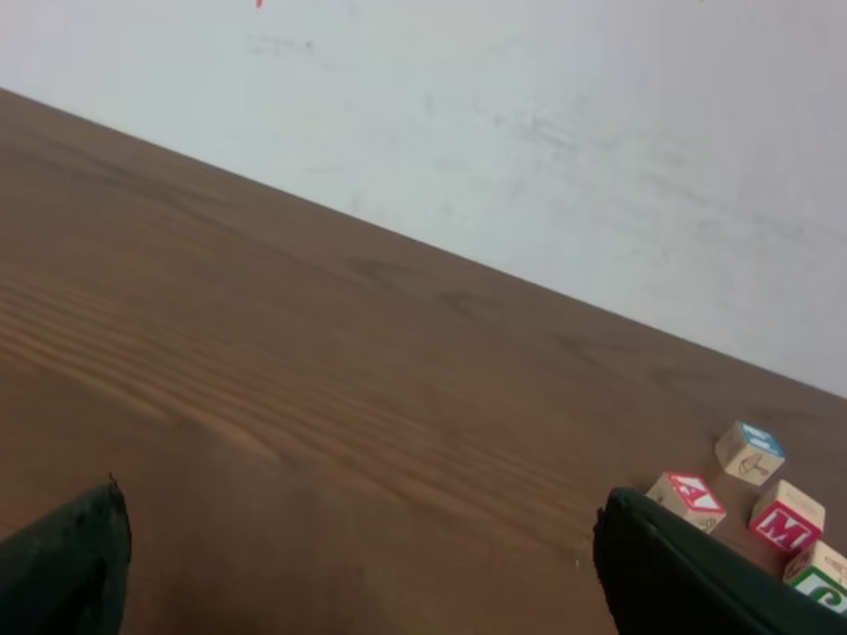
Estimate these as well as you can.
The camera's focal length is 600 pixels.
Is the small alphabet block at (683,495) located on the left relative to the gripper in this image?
Nope

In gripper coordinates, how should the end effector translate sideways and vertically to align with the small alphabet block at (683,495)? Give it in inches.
7.5 to the right, 7.3 down

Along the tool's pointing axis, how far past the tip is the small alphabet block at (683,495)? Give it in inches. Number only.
7.8

